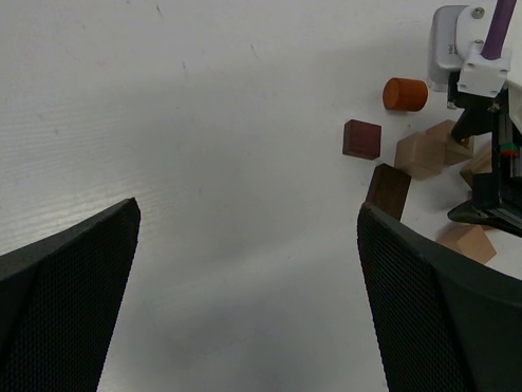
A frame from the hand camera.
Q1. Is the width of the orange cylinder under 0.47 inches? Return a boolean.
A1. False

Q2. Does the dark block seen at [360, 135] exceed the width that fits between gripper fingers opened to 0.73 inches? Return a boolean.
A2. True

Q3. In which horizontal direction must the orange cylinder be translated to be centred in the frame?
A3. Left.

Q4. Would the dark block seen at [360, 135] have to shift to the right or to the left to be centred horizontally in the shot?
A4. Left.

